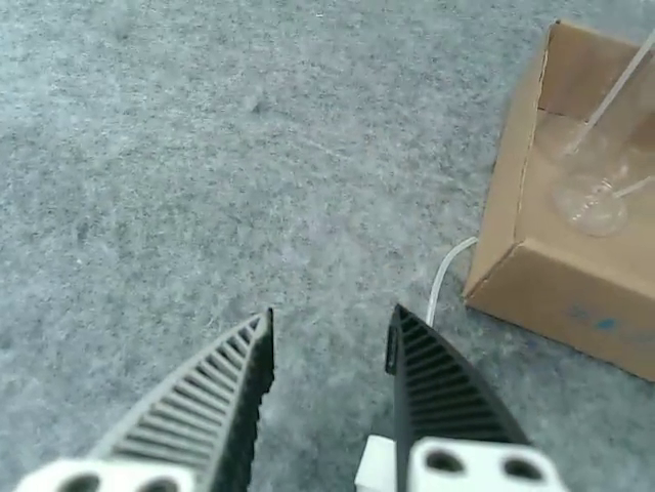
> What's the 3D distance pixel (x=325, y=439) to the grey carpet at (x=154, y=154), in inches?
5.9 in
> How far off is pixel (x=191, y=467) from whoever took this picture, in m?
0.077 m
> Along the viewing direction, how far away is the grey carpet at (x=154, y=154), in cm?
22.1 cm
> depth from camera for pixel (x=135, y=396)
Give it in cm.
17.1 cm
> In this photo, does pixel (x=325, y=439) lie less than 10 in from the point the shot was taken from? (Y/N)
Y
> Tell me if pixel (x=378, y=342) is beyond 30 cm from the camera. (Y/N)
N
